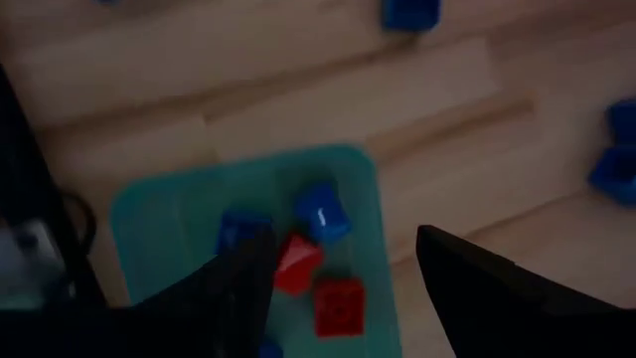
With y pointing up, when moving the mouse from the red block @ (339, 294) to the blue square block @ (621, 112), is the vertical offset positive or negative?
Positive
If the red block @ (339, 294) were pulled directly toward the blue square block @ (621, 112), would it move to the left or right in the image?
Right
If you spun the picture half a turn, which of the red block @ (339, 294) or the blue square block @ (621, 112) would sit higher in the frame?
The red block
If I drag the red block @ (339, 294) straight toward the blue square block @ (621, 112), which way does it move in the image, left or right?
Right
